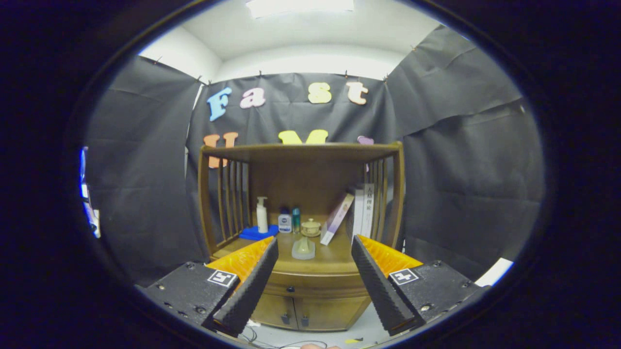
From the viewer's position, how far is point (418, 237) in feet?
2.516

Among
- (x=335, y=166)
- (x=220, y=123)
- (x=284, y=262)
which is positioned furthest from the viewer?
(x=220, y=123)

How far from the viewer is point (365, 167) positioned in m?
0.656

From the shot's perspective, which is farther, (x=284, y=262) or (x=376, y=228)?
(x=376, y=228)

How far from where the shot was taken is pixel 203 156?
1.229ft

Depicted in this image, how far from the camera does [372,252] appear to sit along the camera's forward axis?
10.9cm

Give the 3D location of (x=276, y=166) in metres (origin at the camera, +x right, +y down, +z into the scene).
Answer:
(-0.177, -0.056, 0.701)

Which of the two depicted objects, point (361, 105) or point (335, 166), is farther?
point (361, 105)

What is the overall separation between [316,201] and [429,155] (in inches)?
29.30

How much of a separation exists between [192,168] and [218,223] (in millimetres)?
548

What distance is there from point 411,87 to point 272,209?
1.367 metres

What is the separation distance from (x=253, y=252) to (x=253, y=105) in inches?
50.59

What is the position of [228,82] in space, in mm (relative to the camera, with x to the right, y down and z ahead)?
(-855, -1072, 1070)

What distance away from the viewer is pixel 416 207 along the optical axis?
2.736ft

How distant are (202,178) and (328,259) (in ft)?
1.575

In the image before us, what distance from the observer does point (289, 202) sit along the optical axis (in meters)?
0.704

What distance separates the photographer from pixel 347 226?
25.09 inches

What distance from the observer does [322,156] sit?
0.491m

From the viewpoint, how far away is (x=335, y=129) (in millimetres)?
1073

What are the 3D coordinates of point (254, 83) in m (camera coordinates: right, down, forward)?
(-0.554, -0.980, 1.101)

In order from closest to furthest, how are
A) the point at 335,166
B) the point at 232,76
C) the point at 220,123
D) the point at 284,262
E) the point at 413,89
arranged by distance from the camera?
the point at 284,262 → the point at 335,166 → the point at 413,89 → the point at 220,123 → the point at 232,76

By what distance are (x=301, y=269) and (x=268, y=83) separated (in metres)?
1.508

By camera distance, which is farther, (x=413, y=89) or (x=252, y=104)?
(x=252, y=104)
